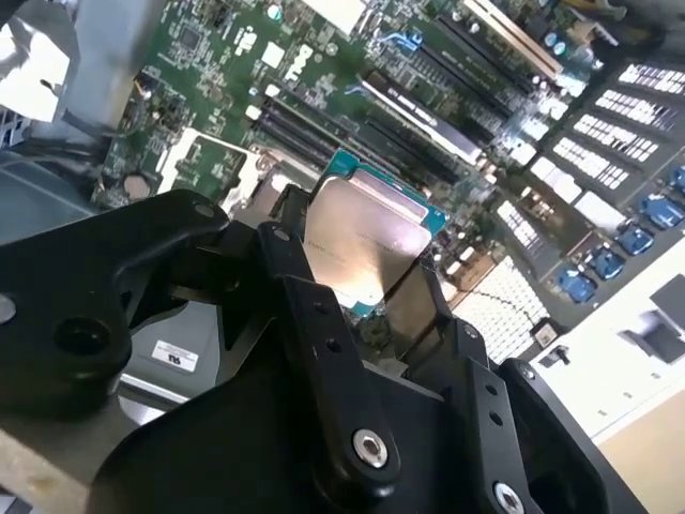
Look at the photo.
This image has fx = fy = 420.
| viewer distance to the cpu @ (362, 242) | 5.6 inches |
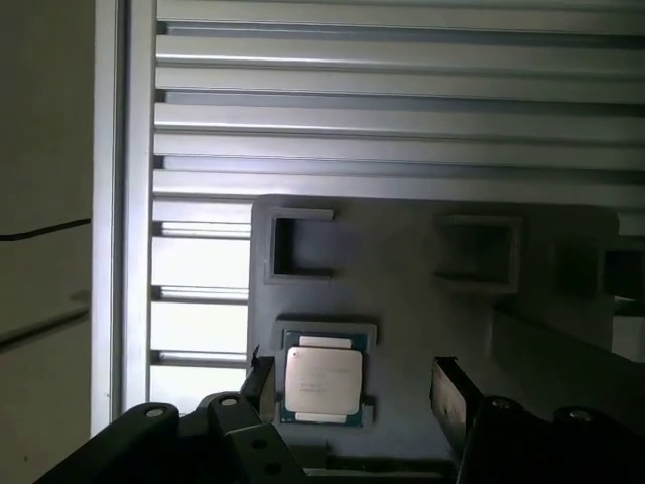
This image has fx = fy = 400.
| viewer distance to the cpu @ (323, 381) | 8.7 inches |
